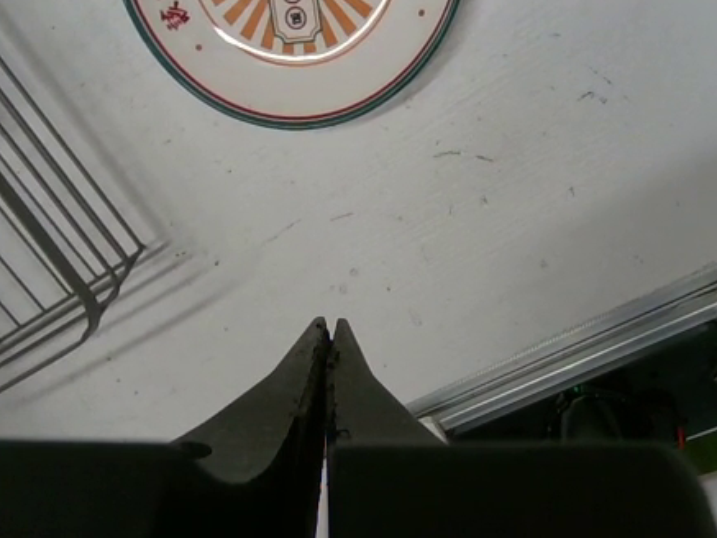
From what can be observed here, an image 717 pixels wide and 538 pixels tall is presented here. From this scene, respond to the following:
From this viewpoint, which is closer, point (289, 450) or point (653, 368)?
point (289, 450)

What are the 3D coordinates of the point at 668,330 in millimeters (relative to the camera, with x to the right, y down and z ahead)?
(196, 39, 405)

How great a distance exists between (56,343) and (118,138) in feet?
0.631

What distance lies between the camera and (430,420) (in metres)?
0.471

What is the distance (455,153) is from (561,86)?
71 millimetres

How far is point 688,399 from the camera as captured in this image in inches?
16.42

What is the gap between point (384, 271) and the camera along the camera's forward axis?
1.413ft

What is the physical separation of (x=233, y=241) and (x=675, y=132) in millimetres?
284

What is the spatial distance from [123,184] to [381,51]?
0.205m

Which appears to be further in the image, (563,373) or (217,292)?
(217,292)

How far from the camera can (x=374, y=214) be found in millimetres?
415

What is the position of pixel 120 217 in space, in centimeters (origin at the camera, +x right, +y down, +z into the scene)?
(-16.9, -3.7, 45.5)

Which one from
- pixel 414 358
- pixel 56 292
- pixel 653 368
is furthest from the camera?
pixel 56 292

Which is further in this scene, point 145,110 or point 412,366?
point 412,366

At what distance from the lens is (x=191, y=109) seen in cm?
41.1

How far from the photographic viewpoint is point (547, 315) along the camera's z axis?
1.378ft

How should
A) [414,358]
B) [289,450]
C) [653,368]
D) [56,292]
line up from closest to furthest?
1. [289,450]
2. [653,368]
3. [414,358]
4. [56,292]

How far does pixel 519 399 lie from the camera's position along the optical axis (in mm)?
446

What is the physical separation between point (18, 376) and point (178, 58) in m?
0.327

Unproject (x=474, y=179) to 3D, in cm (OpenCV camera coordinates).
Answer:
(7.1, -5.5, 39.2)

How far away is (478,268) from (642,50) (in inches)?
6.20

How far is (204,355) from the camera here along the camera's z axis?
49.2cm

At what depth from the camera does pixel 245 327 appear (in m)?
0.474
